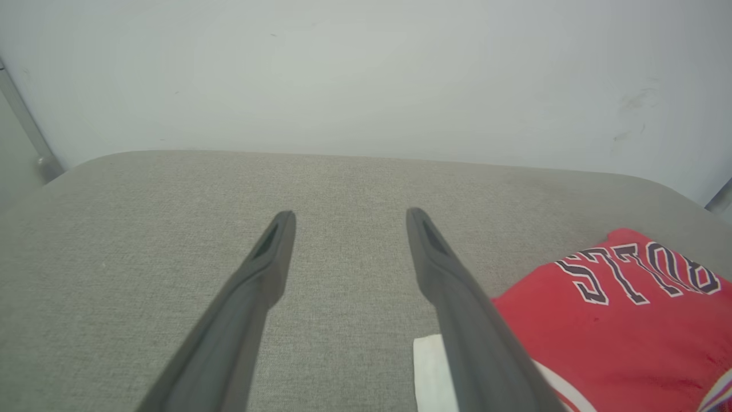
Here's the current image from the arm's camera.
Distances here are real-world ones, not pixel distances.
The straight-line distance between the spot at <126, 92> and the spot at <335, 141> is 17.7 inches.
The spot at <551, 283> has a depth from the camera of 9.4 inches.
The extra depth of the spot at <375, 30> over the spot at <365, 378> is 12.9 inches.
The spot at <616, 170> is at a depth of 29.6 inches.
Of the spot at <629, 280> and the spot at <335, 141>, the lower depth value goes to the spot at <629, 280>.
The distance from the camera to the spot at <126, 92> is 22.4 inches.
